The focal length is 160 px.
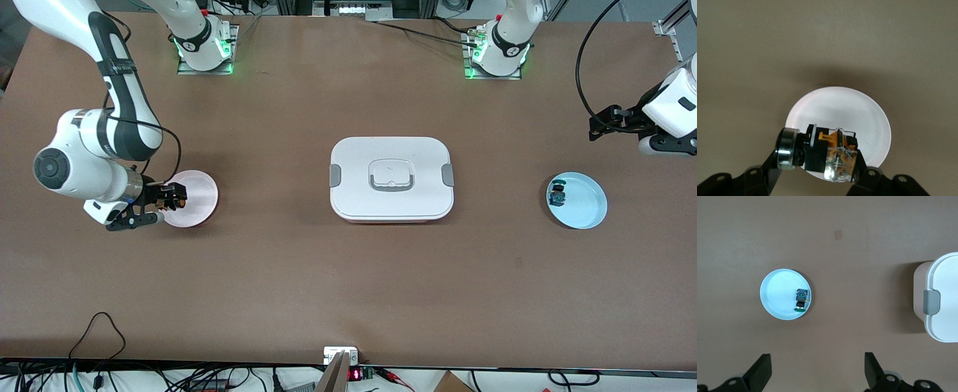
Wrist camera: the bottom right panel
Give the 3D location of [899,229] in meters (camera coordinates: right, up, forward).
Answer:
(0.228, 0.214, 0.509)

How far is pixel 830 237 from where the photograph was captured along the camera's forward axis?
527 mm

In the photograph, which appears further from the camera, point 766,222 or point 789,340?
point 789,340

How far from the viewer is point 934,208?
492mm

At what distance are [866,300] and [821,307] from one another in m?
0.162

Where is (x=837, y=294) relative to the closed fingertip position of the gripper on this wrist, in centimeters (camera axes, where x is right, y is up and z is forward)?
(4.1, 6.9, 39.8)

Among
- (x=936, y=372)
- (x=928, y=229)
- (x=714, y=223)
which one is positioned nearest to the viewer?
(x=928, y=229)

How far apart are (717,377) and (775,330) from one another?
34.4cm

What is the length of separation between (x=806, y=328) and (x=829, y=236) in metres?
0.339

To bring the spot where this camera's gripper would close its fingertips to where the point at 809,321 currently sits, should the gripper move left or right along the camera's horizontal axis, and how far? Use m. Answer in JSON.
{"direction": "left", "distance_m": 0.064}

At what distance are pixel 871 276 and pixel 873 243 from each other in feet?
0.359

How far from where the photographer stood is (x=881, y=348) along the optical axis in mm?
592

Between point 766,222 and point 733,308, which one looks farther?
point 733,308

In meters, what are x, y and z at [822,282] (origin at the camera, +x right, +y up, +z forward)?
(-0.023, 0.046, 0.558)

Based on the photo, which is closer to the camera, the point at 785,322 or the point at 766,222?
the point at 766,222

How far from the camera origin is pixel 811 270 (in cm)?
55.2

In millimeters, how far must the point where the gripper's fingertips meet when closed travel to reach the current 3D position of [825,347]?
461

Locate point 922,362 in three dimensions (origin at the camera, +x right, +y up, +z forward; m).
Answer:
(0.356, -0.252, 0.593)

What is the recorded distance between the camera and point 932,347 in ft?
1.903

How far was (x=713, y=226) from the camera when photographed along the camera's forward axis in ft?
1.783

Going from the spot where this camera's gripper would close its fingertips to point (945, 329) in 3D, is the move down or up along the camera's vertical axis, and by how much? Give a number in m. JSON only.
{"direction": "down", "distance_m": 0.027}

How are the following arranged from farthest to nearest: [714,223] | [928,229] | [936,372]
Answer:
[936,372], [714,223], [928,229]

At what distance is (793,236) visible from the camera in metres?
0.533

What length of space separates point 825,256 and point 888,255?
21.2 centimetres

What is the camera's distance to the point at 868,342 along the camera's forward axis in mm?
591

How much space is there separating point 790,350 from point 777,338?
6.5 cm

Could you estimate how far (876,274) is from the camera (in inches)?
21.31
